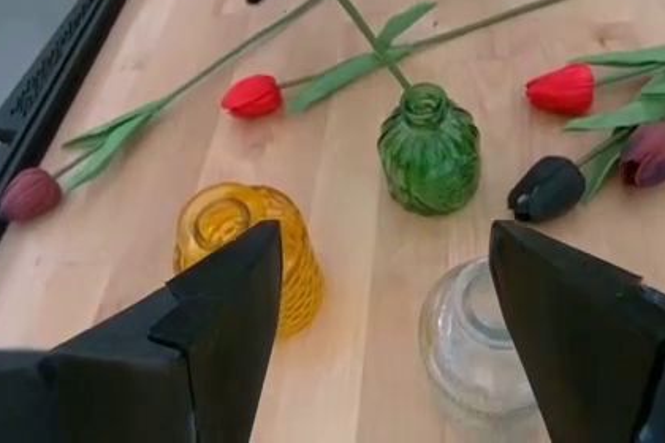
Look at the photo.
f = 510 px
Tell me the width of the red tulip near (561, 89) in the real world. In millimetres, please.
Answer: 29 millimetres
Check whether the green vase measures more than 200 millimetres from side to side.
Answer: No
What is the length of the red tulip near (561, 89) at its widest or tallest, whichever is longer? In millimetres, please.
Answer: 42 millimetres
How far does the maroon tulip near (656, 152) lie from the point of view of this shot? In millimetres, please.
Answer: 295 millimetres
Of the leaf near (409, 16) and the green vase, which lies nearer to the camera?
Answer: The green vase
